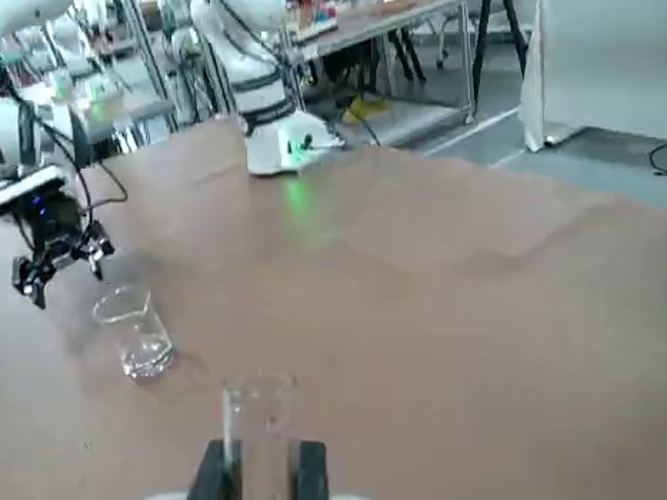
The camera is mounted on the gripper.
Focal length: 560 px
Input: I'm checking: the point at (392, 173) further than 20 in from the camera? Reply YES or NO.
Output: YES
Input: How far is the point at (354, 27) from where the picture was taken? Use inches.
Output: About 115.8 in from the camera.
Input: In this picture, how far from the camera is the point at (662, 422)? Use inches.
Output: Close to 19.2 in.
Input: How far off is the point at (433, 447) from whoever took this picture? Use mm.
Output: About 511 mm.
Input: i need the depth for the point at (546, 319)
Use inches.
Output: The point at (546, 319) sits about 25.2 in away.
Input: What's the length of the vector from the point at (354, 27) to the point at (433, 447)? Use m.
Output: Straight line: 2.768 m.
